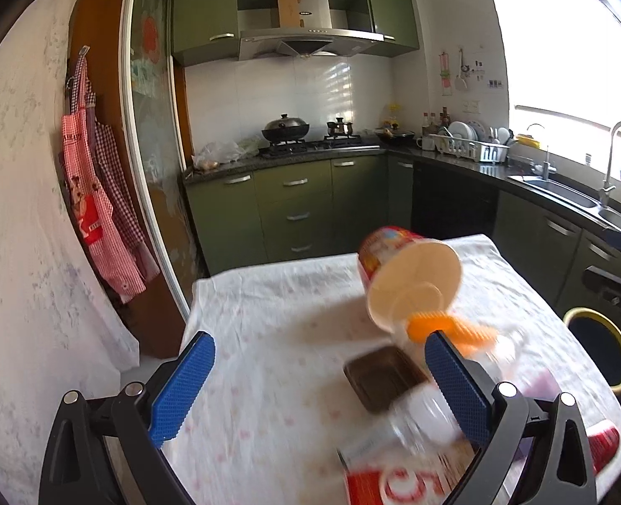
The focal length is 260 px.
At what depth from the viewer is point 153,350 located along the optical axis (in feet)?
3.610

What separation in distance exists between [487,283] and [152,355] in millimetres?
1466

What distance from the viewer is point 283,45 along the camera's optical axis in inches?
51.14

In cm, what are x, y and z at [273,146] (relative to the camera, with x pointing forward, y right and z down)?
(160.2, -24.6, -70.5)

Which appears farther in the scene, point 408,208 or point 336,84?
point 336,84

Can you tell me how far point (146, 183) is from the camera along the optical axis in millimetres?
823

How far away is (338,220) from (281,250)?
409 millimetres

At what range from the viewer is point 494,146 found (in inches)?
41.11

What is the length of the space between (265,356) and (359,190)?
143.7 cm

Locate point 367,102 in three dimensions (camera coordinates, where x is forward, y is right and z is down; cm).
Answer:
(182.2, 45.4, -123.4)

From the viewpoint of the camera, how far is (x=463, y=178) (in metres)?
0.974

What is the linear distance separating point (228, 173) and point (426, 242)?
1300 mm

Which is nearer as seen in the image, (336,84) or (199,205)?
(199,205)

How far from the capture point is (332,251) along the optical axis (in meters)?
1.720

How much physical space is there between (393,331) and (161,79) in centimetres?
154.1

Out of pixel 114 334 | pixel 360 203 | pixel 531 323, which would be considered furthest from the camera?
pixel 360 203

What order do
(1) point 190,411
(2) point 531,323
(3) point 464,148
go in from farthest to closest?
(3) point 464,148
(2) point 531,323
(1) point 190,411

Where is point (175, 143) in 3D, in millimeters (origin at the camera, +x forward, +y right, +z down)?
(1276, -797, -647)

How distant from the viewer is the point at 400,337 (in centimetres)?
26.2

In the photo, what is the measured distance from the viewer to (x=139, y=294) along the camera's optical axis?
928mm

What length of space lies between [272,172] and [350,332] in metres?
1.254

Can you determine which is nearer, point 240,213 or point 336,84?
point 240,213

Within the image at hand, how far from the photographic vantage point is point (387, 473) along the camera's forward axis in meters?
0.138
